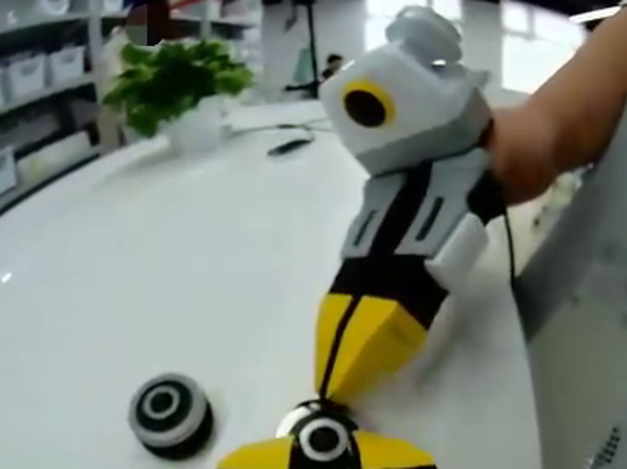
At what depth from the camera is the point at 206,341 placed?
19.1cm

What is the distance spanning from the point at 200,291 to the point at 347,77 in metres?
0.183

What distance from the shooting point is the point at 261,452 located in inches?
3.33

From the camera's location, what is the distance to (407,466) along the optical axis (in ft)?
0.232

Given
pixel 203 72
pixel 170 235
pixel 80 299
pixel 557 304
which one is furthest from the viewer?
pixel 203 72

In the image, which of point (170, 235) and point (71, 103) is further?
point (71, 103)

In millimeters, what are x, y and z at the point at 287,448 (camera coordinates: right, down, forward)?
(-9, 69, 90)

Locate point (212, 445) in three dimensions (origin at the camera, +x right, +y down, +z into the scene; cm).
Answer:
(-5.0, 9.9, 12.6)

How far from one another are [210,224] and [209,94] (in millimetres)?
473

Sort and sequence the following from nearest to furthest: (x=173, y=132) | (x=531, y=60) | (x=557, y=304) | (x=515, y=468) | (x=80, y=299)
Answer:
(x=515, y=468) < (x=557, y=304) < (x=80, y=299) < (x=173, y=132) < (x=531, y=60)

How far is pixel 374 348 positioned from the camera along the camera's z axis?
12.5 cm

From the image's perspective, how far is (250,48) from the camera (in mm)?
3836

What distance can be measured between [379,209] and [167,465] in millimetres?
170

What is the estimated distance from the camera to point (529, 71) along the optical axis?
11.662ft

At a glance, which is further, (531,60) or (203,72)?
(531,60)

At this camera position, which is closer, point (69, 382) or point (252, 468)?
point (252, 468)

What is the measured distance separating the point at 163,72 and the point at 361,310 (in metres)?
0.703

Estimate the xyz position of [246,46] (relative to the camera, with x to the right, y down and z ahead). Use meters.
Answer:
(-0.875, -2.521, 3.750)

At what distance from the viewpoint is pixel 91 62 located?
1.695 metres

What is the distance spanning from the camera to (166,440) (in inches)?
4.42

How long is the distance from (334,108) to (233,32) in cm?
429.1

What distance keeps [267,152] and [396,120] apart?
0.470 meters

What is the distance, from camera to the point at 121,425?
0.438 feet
